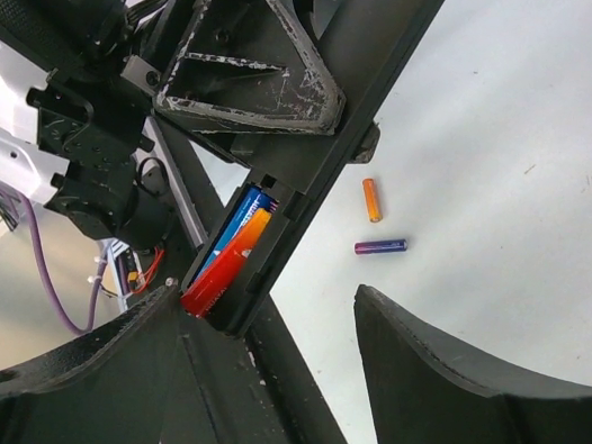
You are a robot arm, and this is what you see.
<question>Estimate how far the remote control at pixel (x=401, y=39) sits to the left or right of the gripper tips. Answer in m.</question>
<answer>0.042 m to the right.</answer>
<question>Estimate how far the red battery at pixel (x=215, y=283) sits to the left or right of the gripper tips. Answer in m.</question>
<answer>0.017 m to the left.</answer>
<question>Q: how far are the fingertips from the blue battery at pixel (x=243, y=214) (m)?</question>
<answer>0.030 m.</answer>
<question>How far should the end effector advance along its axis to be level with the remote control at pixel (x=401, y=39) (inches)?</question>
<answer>2.2 in.</answer>
